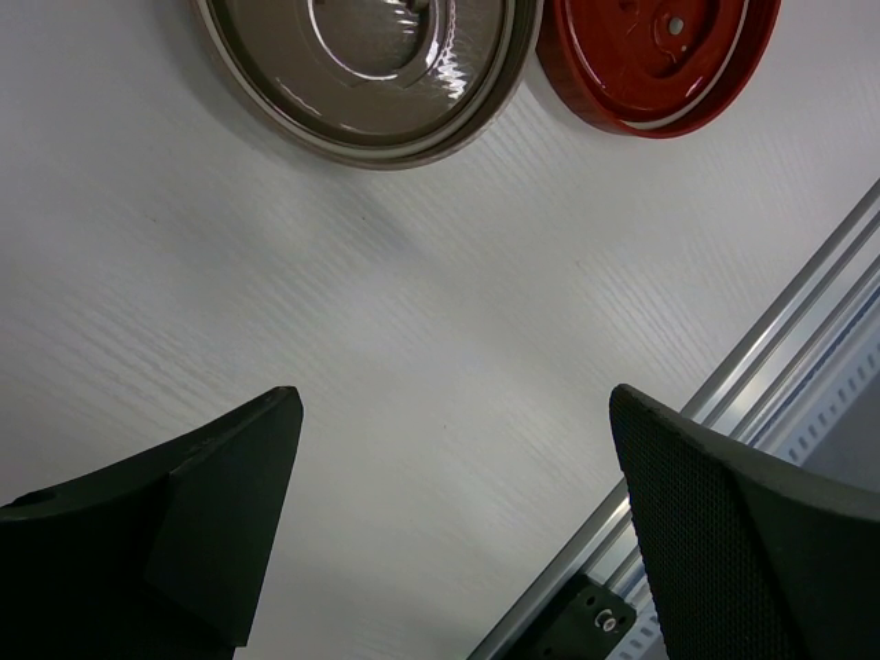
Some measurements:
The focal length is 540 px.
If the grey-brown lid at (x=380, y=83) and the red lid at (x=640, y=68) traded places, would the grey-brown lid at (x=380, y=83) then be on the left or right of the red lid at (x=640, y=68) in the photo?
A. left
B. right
B
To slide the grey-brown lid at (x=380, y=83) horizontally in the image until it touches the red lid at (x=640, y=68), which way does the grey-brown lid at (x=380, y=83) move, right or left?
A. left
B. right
B
